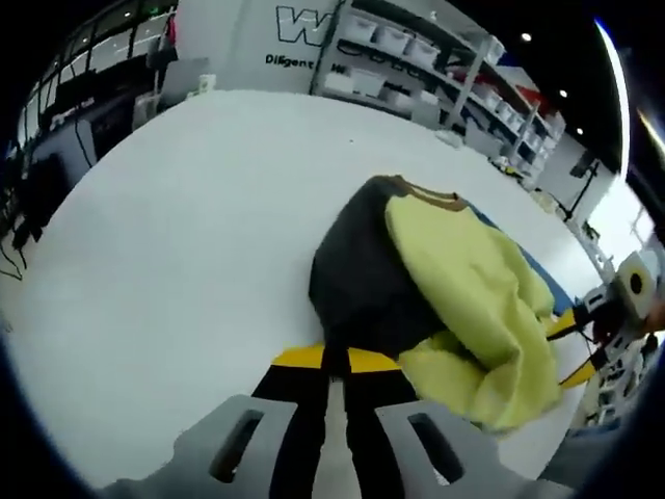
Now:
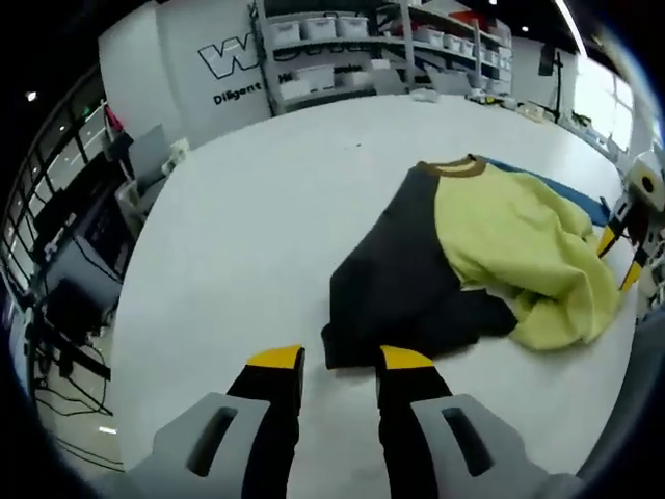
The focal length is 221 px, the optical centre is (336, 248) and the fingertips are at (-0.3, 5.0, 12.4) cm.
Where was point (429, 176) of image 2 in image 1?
[397, 188]
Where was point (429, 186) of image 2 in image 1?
[389, 194]
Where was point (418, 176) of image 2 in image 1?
[386, 184]
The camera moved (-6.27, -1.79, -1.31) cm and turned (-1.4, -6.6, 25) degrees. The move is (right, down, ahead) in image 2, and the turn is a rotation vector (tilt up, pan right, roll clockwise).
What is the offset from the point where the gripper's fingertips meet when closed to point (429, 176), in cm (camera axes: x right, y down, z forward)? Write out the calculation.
Match in image 1: (397, 188)
Lens distortion: too large to triangulate
Depth by eye ≈ 28.2 cm
Right of the camera ≈ 13.2 cm
Down from the camera ≈ -10.3 cm
Offset = (right, down, depth) - fingertips = (13.2, -10.3, 28.2) - (-0.3, 5.0, 12.4) = (13.5, -15.3, 15.8) cm
Between the fingers? no
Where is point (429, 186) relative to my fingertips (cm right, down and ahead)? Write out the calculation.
Match in image 1: (389, 194)
Lens distortion: too large to triangulate
Depth by eye ≈ 26.5 cm
Right of the camera ≈ 12.2 cm
Down from the camera ≈ -8.2 cm
Offset = (right, down, depth) - fingertips = (12.2, -8.2, 26.5) - (-0.3, 5.0, 12.4) = (12.5, -13.2, 14.1) cm
Between the fingers? no
